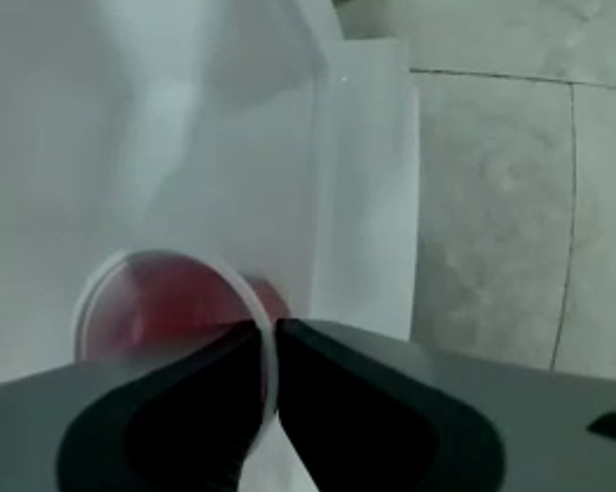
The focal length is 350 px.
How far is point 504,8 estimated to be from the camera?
0.734ft

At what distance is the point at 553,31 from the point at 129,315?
0.329 m

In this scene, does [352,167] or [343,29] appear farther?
[343,29]

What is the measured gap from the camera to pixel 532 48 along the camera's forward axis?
0.725ft

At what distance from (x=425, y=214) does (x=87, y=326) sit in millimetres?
211

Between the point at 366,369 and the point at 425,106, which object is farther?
the point at 425,106

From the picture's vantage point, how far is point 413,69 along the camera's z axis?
0.797 ft

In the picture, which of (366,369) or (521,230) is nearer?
(366,369)

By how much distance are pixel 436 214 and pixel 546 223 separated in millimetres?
76

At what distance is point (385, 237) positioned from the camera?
0.205m

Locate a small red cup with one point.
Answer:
[172, 308]

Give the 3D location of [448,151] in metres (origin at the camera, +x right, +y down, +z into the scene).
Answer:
(0.101, -0.063, 0.239)

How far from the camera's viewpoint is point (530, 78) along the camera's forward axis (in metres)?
0.224

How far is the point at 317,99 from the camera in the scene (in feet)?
0.677

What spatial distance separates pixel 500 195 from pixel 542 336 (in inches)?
3.89

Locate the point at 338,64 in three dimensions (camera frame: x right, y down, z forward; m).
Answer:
(0.022, -0.114, 0.205)

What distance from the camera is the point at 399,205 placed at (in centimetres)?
20.3

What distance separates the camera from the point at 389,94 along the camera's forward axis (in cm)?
20.1
